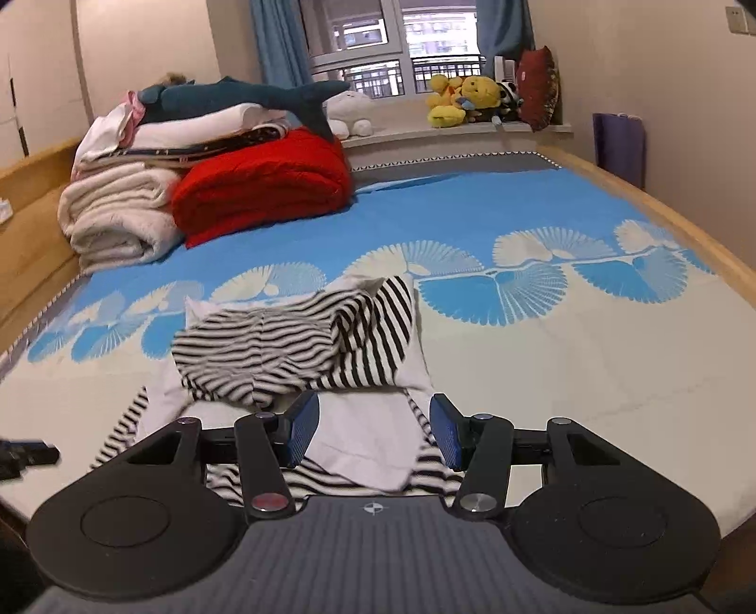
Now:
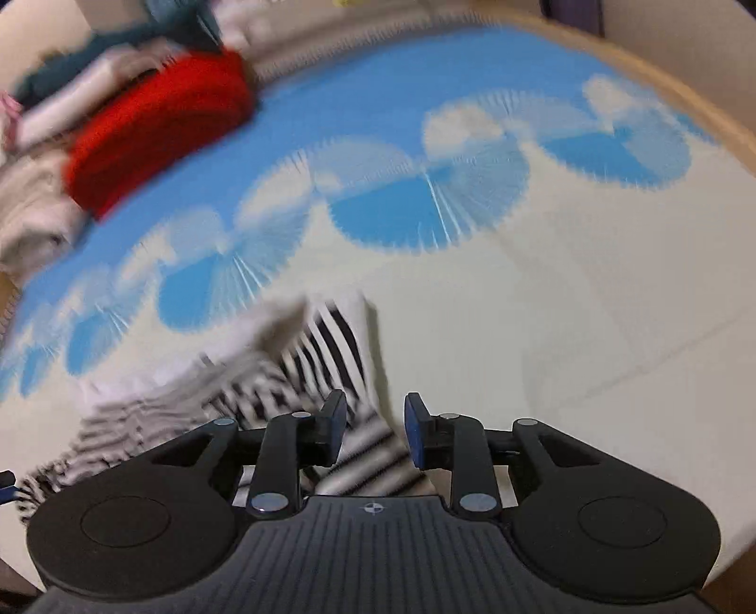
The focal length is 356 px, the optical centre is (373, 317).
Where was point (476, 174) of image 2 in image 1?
[529, 282]
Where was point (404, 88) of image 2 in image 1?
[479, 210]
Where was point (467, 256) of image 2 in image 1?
[519, 331]
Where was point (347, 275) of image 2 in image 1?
[435, 330]
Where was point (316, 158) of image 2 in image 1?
[409, 250]
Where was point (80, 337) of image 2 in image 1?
[163, 328]
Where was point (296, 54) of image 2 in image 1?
[387, 156]
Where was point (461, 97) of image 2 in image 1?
[524, 225]
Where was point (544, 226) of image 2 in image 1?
[572, 320]
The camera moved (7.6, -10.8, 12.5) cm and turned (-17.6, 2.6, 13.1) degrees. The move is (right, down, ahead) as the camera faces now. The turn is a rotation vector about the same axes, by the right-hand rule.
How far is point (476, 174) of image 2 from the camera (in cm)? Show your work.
Match in image 1: (529, 282)
Lens distortion: too large to triangulate
Depth ≈ 38.8 cm
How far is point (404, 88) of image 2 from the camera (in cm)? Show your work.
Match in image 1: (479, 210)
Lens distortion: too large to triangulate
Depth ≈ 61.5 cm
